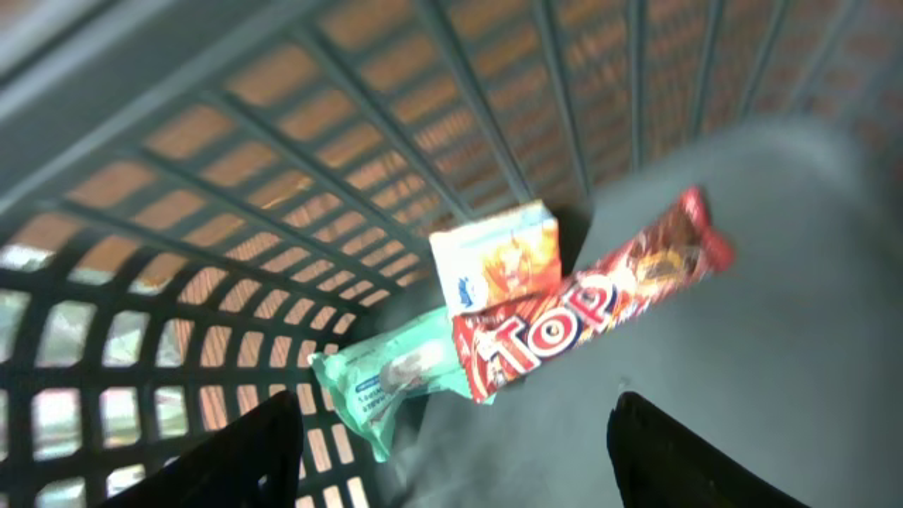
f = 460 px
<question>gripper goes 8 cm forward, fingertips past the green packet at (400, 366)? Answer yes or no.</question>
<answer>No</answer>
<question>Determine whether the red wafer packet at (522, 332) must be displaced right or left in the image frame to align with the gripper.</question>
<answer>Left</answer>
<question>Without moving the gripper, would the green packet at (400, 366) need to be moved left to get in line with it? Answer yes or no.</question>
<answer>No</answer>
